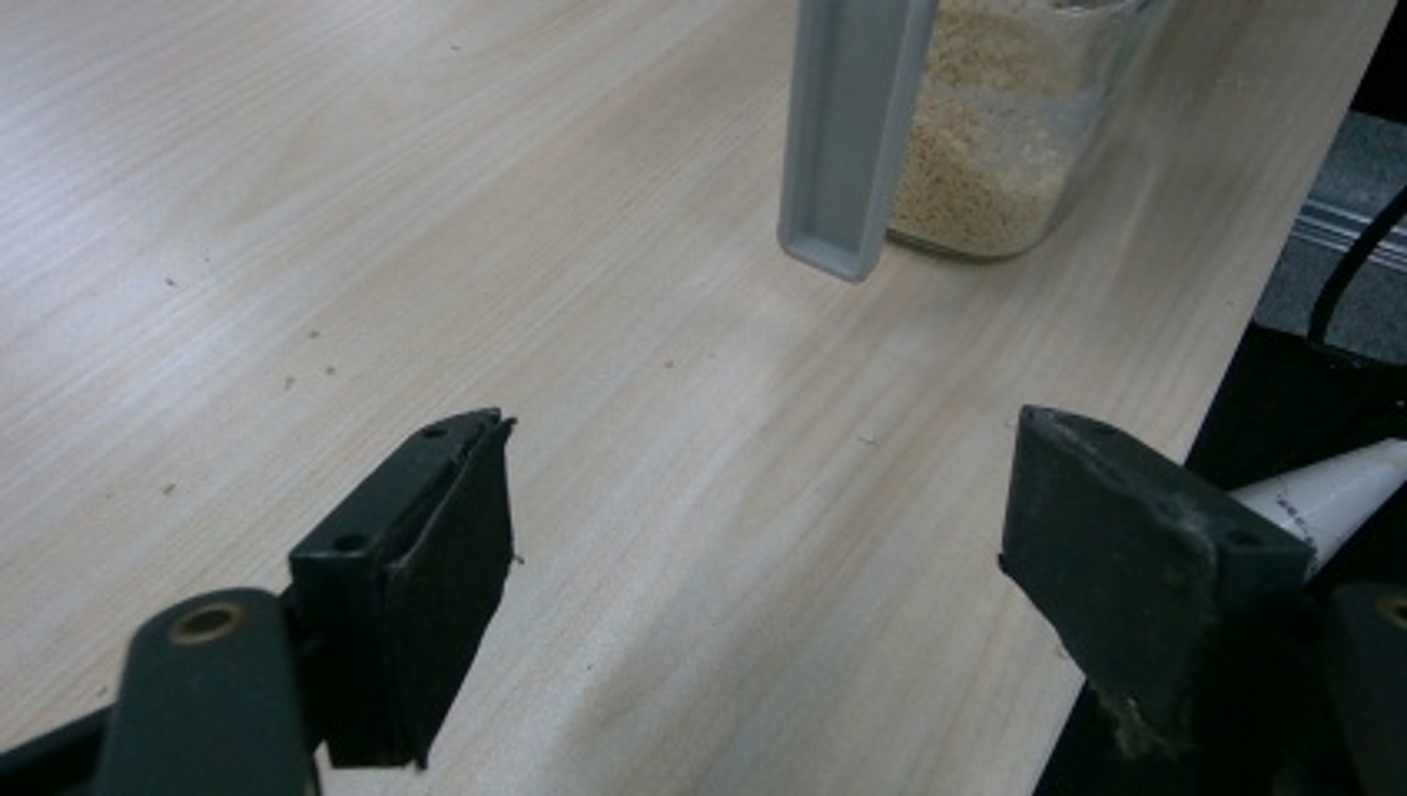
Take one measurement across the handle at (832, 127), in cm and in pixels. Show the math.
Real size ~ 2.2 cm
Opposite edges: (790, 119), (903, 142)
Apparent size = sqrt((903 - 790)**2 + (142 - 119)**2) = 115 px
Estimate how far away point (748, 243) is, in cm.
19.5
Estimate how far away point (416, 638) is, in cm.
7.0
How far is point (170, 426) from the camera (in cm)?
17.0
